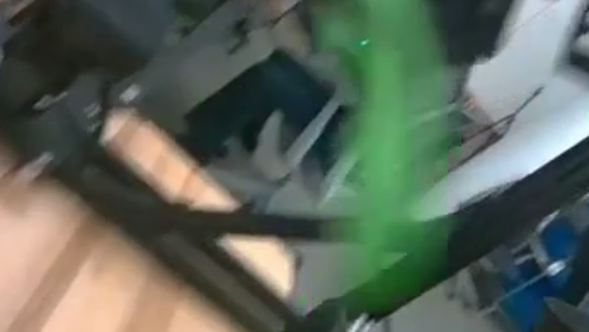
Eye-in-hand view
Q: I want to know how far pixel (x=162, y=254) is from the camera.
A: Approx. 563 millimeters.
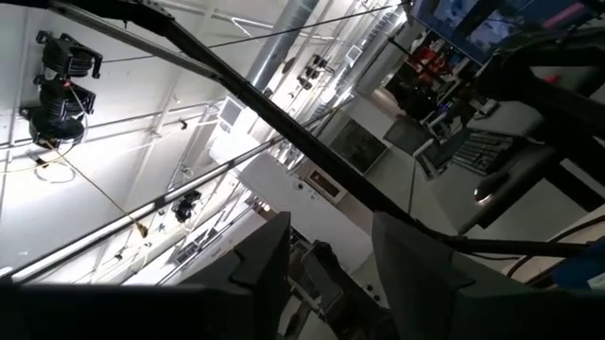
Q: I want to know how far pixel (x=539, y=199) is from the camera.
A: Approx. 2247 millimeters.
